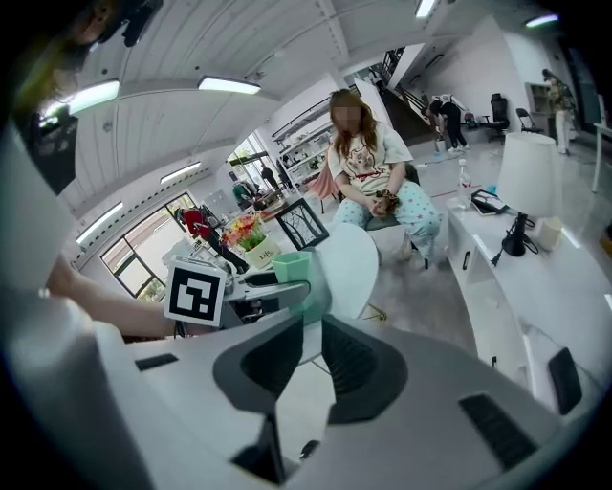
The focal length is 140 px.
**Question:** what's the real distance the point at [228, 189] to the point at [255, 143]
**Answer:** approximately 6 feet

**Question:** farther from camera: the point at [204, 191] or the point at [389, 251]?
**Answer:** the point at [204, 191]

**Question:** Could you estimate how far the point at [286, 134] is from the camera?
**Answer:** approximately 10 feet

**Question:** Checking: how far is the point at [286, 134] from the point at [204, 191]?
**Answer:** approximately 11 feet

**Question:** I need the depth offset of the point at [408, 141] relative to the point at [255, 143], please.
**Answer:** approximately -3 feet

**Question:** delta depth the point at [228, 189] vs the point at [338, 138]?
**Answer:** approximately 12 feet

